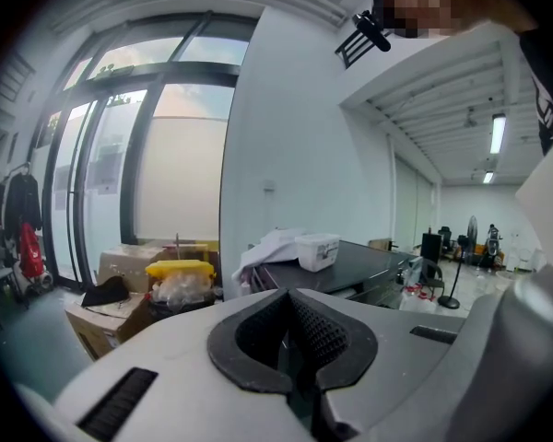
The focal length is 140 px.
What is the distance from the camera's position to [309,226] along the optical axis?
1.28m

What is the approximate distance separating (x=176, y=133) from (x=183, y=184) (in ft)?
1.81

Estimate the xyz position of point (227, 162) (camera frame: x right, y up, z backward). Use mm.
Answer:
(-383, 451, -1005)

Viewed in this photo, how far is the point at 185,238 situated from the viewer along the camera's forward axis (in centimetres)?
123.7

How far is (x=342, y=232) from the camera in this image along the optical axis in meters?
1.42

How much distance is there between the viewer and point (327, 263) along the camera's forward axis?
0.40 meters

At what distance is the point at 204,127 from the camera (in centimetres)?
118.5

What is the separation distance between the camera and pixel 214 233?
132.1 centimetres

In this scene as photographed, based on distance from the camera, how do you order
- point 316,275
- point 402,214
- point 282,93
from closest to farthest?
point 316,275, point 282,93, point 402,214

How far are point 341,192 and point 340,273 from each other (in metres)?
1.23

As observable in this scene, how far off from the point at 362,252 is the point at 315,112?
144.3 centimetres

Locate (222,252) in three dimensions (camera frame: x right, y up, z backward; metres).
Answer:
(-0.423, -0.249, -1.047)

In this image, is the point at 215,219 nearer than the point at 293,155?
No

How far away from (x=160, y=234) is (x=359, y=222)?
7.066 ft

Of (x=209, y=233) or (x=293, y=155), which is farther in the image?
(x=209, y=233)

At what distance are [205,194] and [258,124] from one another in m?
0.80

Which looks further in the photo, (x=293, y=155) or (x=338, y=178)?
(x=338, y=178)

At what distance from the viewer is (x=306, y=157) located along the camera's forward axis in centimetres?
121.5

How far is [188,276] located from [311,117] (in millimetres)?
1692

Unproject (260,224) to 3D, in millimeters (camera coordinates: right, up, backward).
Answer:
(-131, -26, -1129)

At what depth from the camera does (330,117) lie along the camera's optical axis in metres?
1.28

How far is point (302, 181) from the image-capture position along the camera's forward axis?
4.005 feet

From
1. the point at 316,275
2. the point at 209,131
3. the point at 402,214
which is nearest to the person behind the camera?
the point at 316,275
